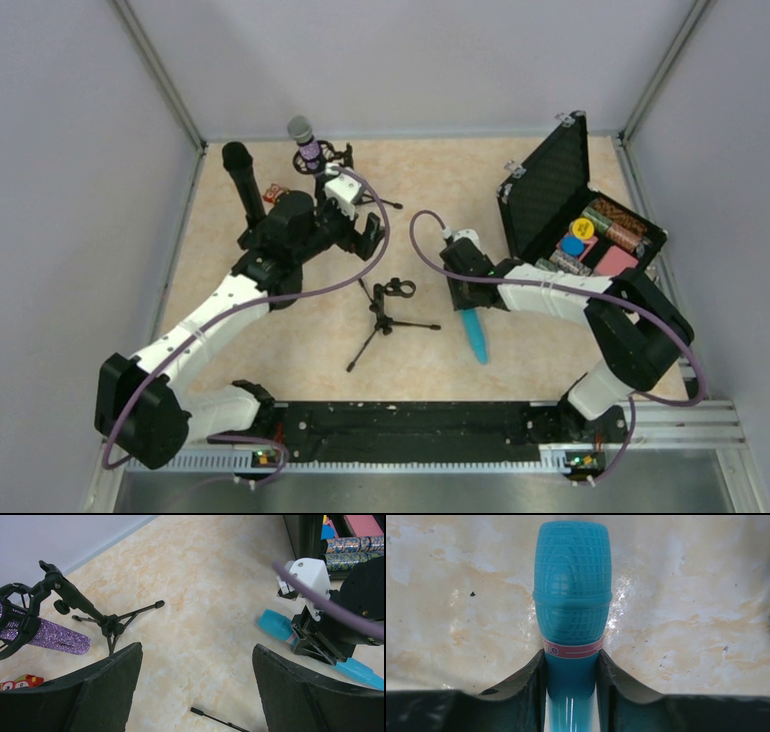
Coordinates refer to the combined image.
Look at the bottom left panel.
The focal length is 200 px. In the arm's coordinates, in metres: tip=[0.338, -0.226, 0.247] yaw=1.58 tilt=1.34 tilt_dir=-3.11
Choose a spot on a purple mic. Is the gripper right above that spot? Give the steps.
Purple mic: at (49, 635)
Spot straight below the gripper: (204, 691)
Gap right in the picture ~ -0.213 m
Gap up in the picture ~ 0.058 m
Picture right, in the arm's axes = (cos(yaw), sin(yaw)) = (cos(1.58), sin(1.58)) = (-0.009, 1.000)
Picture up, in the arm's axes = (-sin(yaw), cos(yaw)) = (-1.000, -0.009)
Move = gap right * picture right + gap up * picture up = -0.213 * (-0.009, 1.000) + 0.058 * (-1.000, -0.009) = (-0.056, -0.214) m
New position = tip + move = (0.338, -0.226) + (-0.056, -0.214) = (0.282, -0.440) m
Length of the move = sqrt((-0.056)**2 + (-0.214)**2) = 0.221 m
Lined up (within 0.02 m)? 0.221 >= 0.02, so no
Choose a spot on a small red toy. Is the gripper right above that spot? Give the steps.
Small red toy: at (18, 682)
Spot straight below the gripper: (204, 691)
Gap right in the picture ~ -0.342 m
Gap up in the picture ~ 0.013 m
Picture right, in the arm's axes = (cos(yaw), sin(yaw)) = (cos(1.58), sin(1.58)) = (-0.009, 1.000)
Picture up, in the arm's axes = (-sin(yaw), cos(yaw)) = (-1.000, -0.009)
Move = gap right * picture right + gap up * picture up = -0.342 * (-0.009, 1.000) + 0.013 * (-1.000, -0.009) = (-0.010, -0.342) m
New position = tip + move = (0.338, -0.226) + (-0.010, -0.342) = (0.328, -0.568) m
Length of the move = sqrt((-0.010)**2 + (-0.342)**2) = 0.342 m
Lined up (within 0.02 m)? 0.342 >= 0.02, so no
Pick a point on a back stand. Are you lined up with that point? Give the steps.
Back stand: at (90, 609)
Spot straight below the gripper: (204, 691)
Gap right in the picture ~ -0.166 m
Gap up in the picture ~ 0.101 m
Picture right, in the arm's axes = (cos(yaw), sin(yaw)) = (cos(1.58), sin(1.58)) = (-0.009, 1.000)
Picture up, in the arm's axes = (-sin(yaw), cos(yaw)) = (-1.000, -0.009)
Move = gap right * picture right + gap up * picture up = -0.166 * (-0.009, 1.000) + 0.101 * (-1.000, -0.009) = (-0.100, -0.167) m
New position = tip + move = (0.338, -0.226) + (-0.100, -0.167) = (0.238, -0.393) m
Length of the move = sqrt((-0.100)**2 + (-0.167)**2) = 0.195 m
Lined up (within 0.02 m)? 0.195 >= 0.02, so no
